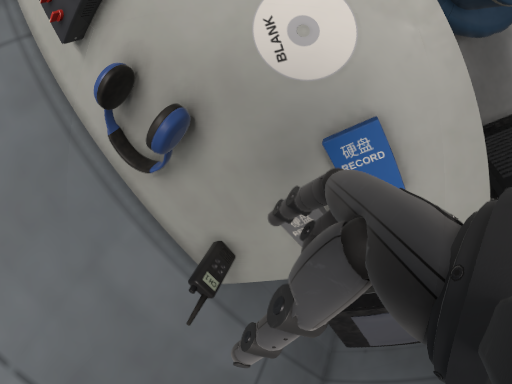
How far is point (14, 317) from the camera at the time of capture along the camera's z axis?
0.230 m

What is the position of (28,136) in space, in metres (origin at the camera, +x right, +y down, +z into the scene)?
(-0.484, -0.118, 0.339)

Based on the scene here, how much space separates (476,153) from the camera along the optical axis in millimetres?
212

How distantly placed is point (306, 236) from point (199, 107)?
251 millimetres

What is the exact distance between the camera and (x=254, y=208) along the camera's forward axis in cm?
40.5

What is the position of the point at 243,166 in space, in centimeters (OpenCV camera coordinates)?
(-1.9, -3.9, 36.2)

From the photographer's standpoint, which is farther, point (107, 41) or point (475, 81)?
point (475, 81)

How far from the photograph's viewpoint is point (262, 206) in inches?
15.60

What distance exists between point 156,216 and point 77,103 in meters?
0.336

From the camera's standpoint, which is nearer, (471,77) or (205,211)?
(205,211)

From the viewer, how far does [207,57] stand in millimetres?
276

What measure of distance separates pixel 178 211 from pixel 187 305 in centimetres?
24.6

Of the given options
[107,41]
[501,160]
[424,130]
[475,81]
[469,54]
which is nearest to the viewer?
[424,130]

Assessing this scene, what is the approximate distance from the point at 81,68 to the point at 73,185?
9.74 inches

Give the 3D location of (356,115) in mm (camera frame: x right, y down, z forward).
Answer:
(118, -90, 256)

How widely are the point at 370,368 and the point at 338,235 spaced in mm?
1149

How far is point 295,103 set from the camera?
276 mm

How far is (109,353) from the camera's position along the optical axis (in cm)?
35.0

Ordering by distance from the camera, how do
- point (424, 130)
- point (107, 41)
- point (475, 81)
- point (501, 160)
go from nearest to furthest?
point (424, 130)
point (107, 41)
point (501, 160)
point (475, 81)

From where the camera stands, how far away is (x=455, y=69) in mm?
174

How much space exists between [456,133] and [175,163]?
1.424 ft

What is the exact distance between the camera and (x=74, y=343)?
11.97 inches

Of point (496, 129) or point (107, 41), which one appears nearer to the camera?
point (107, 41)
